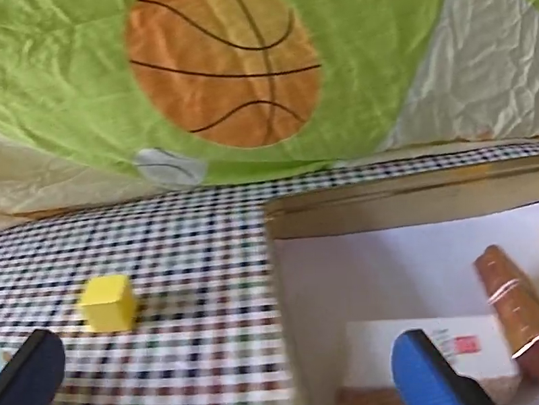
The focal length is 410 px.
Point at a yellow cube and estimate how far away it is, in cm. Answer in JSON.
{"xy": [109, 306], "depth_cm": 24.0}
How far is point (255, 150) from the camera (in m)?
0.36
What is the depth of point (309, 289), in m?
0.24
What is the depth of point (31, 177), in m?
0.38
